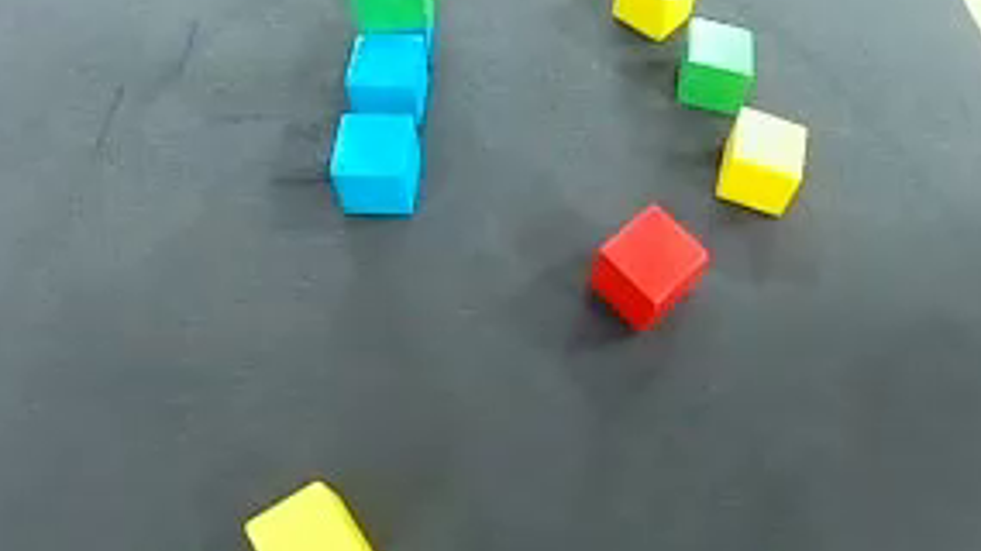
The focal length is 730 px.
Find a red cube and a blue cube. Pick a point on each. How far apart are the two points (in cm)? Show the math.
Red cube: at (648, 266), depth ~ 25.8 cm
Blue cube: at (380, 146), depth ~ 28.1 cm
Offset across the image ~ 11.2 cm
Depth offset = 28.1 - 25.8 = 2.3 cm
Straight-line distance = sqrt(offset across the image**2 + depth offset**2) = sqrt(11.2**2 + 2.3**2) = 11.4 cm
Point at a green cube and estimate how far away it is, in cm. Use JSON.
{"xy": [717, 53], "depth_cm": 29.8}
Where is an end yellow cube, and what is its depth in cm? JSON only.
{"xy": [765, 156], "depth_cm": 27.4}
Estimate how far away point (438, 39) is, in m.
0.340
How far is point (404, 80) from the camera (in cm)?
29.5
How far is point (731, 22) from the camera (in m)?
0.345
